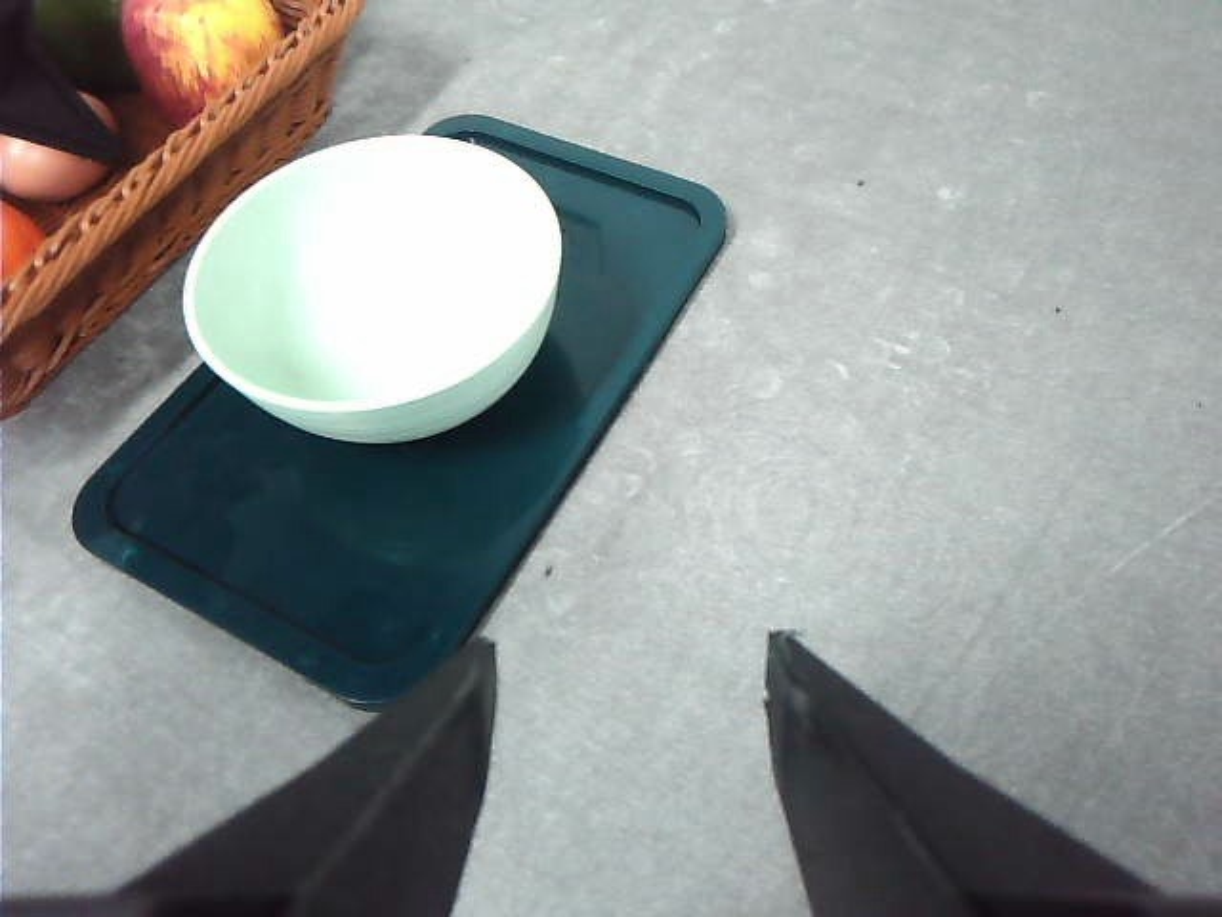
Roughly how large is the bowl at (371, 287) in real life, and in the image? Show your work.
Real span ≈ 12.9 cm
Edges: (184, 289), (554, 289)
Span in pixels = 554 - 184 = 370 px
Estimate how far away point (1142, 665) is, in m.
0.285
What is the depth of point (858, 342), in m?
0.359
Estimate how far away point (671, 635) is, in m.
0.297
